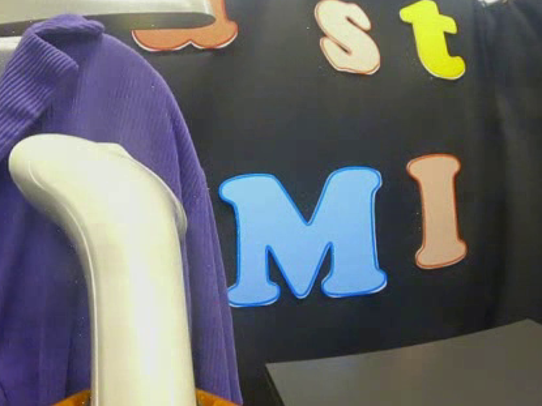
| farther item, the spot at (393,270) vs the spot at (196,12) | the spot at (393,270) |
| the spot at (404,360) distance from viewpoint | 57.5 cm |
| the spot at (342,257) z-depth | 91.7 cm |
